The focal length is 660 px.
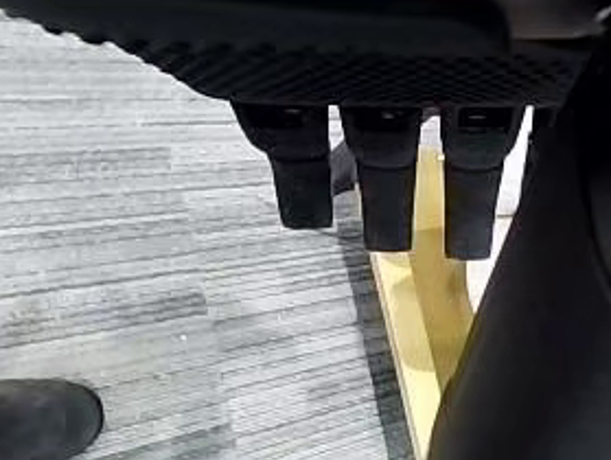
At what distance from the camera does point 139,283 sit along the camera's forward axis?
0.57 metres

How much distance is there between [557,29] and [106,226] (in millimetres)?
546

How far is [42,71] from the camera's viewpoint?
576 millimetres

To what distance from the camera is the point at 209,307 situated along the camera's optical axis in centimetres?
58.6

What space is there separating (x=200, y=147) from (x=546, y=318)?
0.56 m

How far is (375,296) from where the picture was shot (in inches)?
24.69

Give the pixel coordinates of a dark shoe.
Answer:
[12,423]

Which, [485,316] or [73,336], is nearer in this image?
[485,316]

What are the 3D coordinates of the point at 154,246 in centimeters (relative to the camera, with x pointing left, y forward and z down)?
(11.8, 58.0, 1.3)

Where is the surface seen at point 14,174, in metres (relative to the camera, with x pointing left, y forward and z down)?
(0.214, 0.563, -0.043)

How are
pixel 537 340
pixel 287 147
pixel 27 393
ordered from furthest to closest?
pixel 27 393, pixel 287 147, pixel 537 340

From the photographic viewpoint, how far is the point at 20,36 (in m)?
0.58

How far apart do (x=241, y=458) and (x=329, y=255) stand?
18.7 centimetres

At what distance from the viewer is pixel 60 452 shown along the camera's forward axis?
1.732 ft

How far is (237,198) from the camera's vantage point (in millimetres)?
602

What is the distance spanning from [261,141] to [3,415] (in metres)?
0.41

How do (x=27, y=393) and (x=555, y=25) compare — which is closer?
(x=555, y=25)

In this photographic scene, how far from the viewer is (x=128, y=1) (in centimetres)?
6.1
